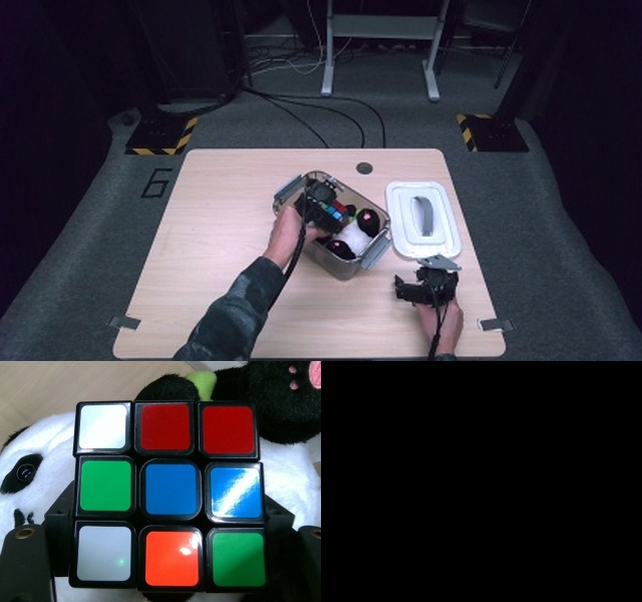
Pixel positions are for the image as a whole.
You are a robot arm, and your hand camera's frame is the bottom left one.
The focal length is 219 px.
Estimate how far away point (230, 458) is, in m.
0.070
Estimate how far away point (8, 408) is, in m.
0.222
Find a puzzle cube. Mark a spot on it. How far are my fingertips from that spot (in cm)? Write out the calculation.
Where the fingertips would meet: pixel (158, 495), depth ≈ 11.4 cm
Puzzle cube: pixel (168, 495), depth ≈ 6.8 cm
Ahead = object depth - fingertip depth = 6.8 - 11.4 = -4.6 cm
Right of the fingertips ≈ -0.1 cm
Down from the fingertips ≈ -0.3 cm
Total distance = √(ahead² + right² + down²) = √((-4.6)² + (-0.1)² + (-0.3)²) = 4.6 cm
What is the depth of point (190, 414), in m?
0.073
